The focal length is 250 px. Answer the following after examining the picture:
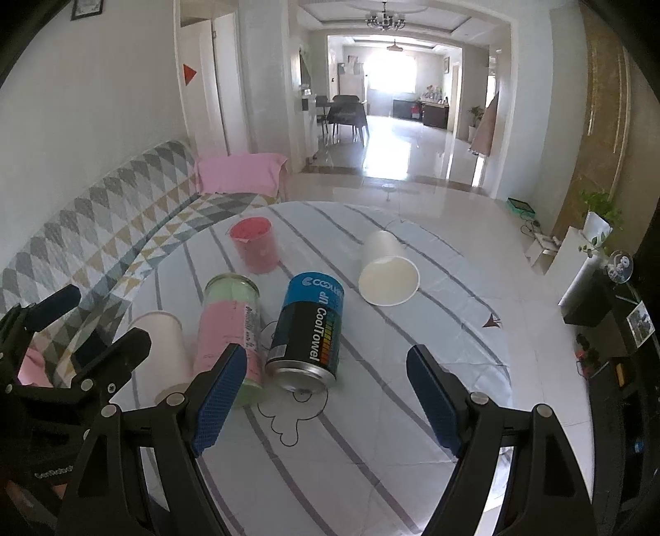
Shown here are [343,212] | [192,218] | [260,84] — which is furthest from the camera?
[260,84]

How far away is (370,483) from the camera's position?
161 millimetres

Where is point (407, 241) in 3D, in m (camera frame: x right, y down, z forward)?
(0.135, -0.067, 0.398)

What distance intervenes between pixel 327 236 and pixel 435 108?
5639mm

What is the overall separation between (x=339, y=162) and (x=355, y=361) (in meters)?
3.036

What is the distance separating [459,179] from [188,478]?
3.227 meters

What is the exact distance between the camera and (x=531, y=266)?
4.529ft

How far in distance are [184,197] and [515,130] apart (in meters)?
2.860

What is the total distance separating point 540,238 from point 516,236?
35.7cm

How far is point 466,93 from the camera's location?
326.5cm

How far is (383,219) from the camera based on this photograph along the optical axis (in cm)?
45.0

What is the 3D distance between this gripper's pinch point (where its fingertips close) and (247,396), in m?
0.121

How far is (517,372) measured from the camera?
2.882 feet

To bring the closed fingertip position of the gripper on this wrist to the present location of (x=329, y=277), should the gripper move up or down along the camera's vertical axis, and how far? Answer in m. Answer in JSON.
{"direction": "up", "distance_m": 0.042}

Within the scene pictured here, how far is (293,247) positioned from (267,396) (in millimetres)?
236

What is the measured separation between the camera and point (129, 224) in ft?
3.149

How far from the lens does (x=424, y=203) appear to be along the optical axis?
2.047 meters

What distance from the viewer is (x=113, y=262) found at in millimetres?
878

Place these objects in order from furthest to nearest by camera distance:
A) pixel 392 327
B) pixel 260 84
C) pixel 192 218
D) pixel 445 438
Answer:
pixel 260 84, pixel 192 218, pixel 392 327, pixel 445 438

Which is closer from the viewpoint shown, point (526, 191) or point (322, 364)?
point (322, 364)

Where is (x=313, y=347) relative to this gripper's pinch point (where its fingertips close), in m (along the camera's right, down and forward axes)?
(-0.011, 0.016, 0.074)

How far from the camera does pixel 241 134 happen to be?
7.309 feet

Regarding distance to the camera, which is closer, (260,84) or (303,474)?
(303,474)

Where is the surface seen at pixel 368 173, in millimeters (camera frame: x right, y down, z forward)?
(479, -1201, 2586)

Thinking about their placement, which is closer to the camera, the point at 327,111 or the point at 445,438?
the point at 445,438

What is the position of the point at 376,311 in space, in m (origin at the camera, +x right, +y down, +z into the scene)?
(0.061, 0.034, 0.298)

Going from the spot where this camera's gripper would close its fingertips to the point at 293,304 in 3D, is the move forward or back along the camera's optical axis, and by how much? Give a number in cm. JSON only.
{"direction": "forward", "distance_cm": 10.9}
